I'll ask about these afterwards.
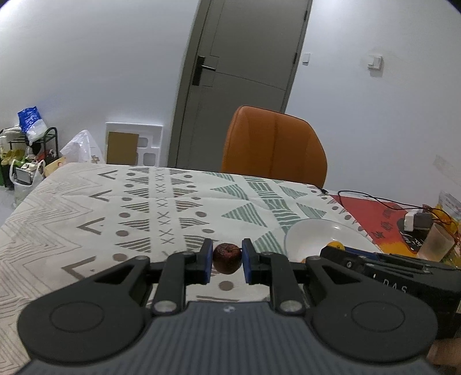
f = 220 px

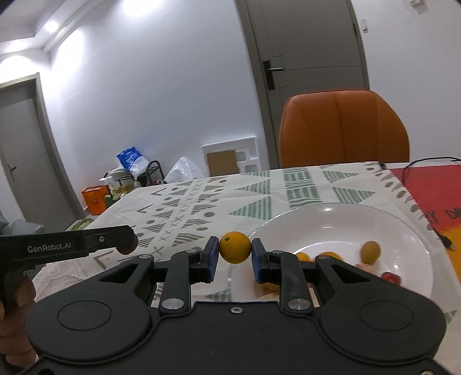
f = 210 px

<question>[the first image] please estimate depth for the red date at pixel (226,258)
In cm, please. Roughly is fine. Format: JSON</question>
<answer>{"estimate_cm": 13}</answer>
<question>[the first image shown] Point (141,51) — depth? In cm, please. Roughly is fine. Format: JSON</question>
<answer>{"estimate_cm": 124}</answer>
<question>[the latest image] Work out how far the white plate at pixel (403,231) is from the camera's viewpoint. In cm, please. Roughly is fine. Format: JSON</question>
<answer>{"estimate_cm": 19}</answer>
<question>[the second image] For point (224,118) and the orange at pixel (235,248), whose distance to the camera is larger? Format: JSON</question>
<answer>{"estimate": "point (224,118)"}</answer>
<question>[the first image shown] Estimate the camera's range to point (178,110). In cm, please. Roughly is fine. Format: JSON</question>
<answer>{"estimate_cm": 154}</answer>
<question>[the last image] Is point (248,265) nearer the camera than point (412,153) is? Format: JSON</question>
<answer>{"estimate": true}</answer>
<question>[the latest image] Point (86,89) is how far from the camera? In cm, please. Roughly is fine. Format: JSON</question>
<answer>{"estimate_cm": 174}</answer>
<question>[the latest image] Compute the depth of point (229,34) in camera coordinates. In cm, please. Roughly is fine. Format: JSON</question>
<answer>{"estimate_cm": 135}</answer>
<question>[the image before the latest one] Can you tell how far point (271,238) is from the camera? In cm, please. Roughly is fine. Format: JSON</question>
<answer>{"estimate_cm": 34}</answer>
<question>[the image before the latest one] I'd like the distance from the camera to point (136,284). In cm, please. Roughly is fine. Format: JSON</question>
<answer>{"estimate_cm": 7}</answer>
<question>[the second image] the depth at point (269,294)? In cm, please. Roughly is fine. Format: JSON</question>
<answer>{"estimate_cm": 19}</answer>
